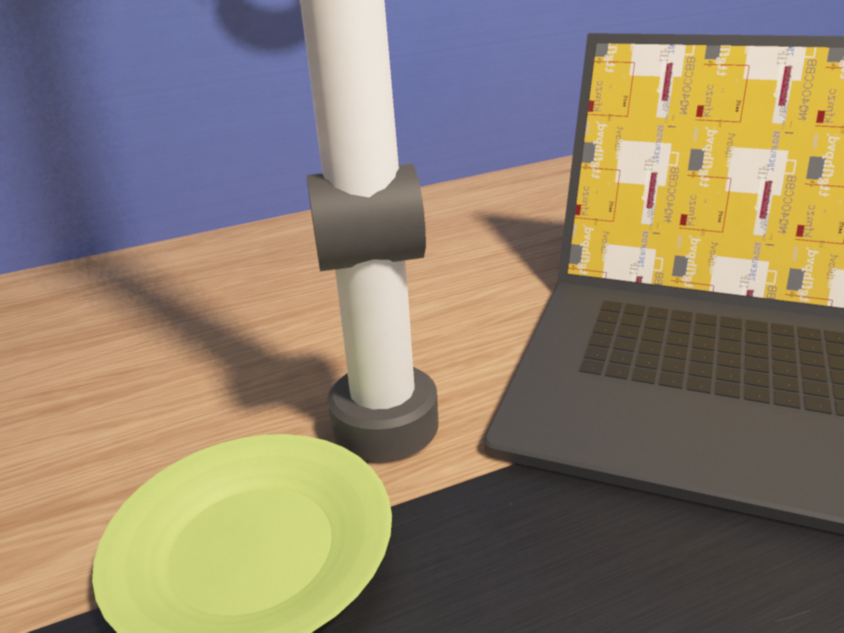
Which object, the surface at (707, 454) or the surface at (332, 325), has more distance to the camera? The surface at (332, 325).
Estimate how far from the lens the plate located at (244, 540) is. 42.5 cm.
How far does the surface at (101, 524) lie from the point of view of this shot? 44.8 cm.
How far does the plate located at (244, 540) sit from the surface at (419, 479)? 11.4 cm.
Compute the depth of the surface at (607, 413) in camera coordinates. 49.7 cm.
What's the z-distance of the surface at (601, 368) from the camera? 54.0 cm.
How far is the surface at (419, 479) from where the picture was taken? 46.9 cm.
